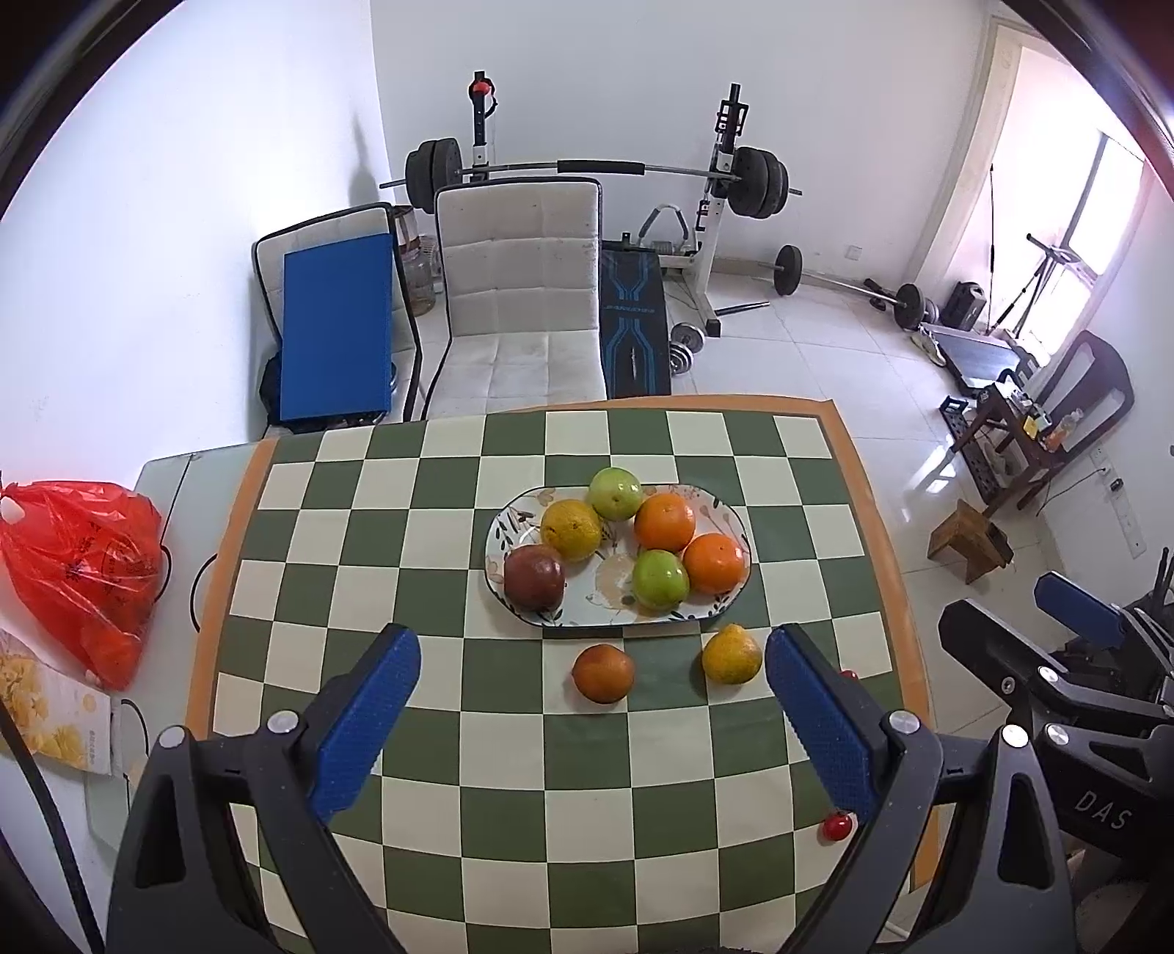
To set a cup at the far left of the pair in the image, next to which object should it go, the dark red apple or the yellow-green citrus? The dark red apple
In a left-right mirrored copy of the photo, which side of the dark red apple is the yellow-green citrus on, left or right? Left
